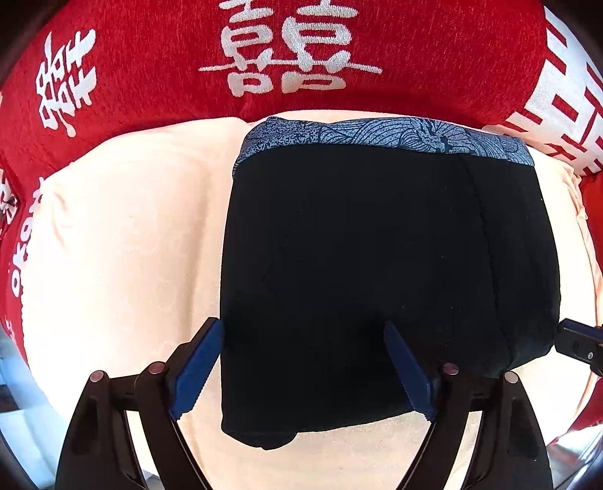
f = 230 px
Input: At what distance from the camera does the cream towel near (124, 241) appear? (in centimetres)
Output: 20.9 centimeters.
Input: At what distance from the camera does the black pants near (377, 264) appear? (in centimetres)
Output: 11.5 centimeters.
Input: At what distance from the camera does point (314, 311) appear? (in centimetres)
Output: 11.1 centimeters.
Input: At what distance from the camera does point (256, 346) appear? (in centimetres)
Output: 10.9 centimeters.
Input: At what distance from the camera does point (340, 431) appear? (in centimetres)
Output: 14.2 centimeters.
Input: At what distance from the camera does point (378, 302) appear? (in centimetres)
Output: 11.1 centimeters.
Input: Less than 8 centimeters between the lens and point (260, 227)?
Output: No.
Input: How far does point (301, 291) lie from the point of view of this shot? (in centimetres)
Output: 11.4 centimeters.
